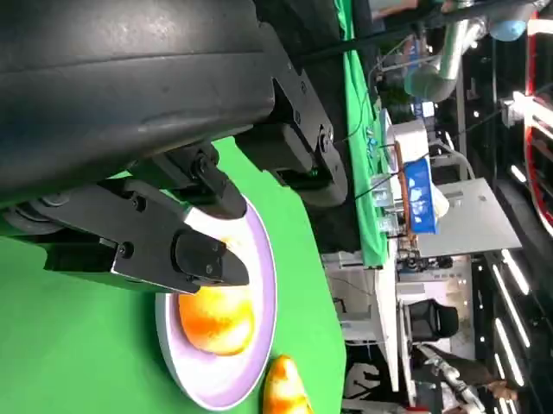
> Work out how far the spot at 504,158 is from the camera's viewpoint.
573cm.
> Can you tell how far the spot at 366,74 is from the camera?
107cm.
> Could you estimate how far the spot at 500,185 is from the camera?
589cm.
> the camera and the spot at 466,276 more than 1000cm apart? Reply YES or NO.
NO.
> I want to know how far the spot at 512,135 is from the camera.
559cm.
